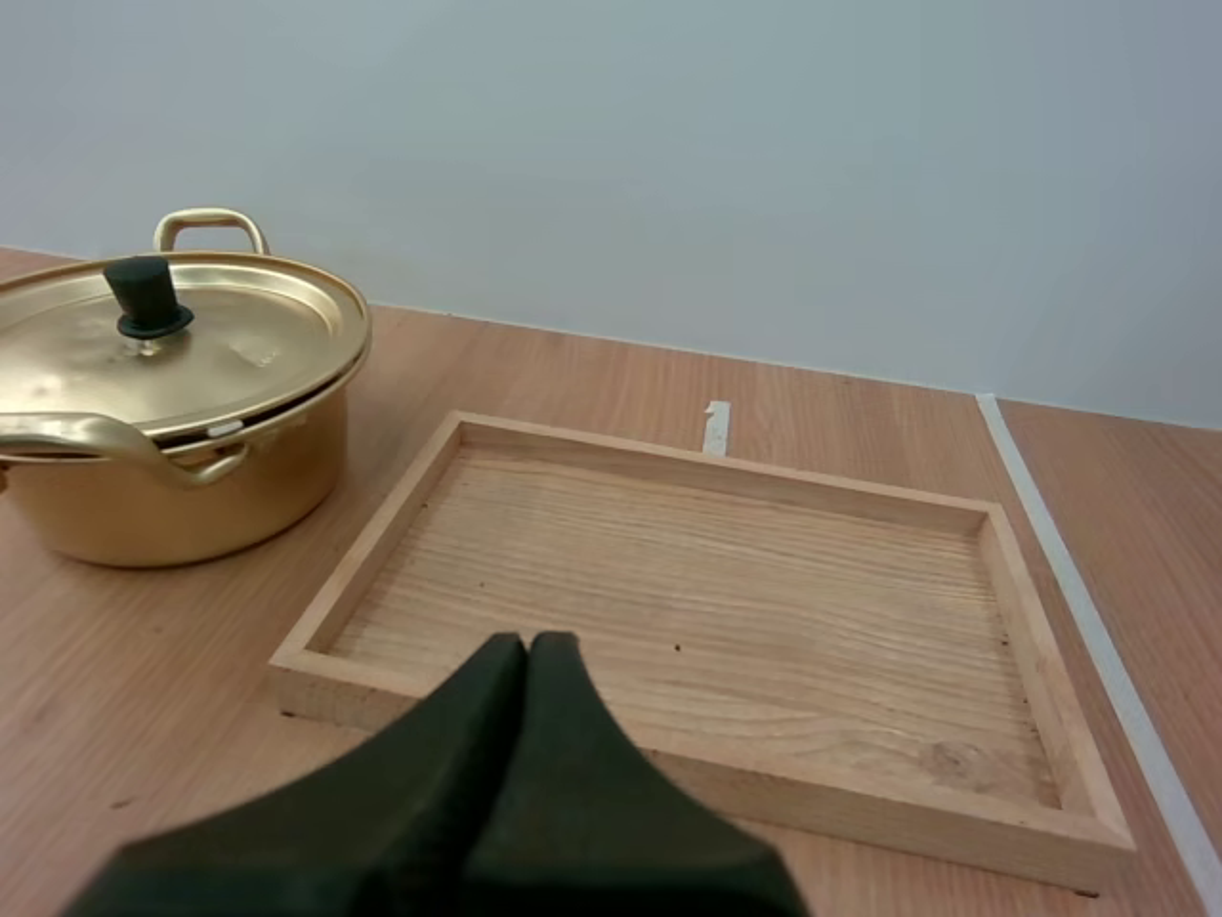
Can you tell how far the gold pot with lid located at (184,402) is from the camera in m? 0.263m
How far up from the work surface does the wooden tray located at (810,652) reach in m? 0.024m
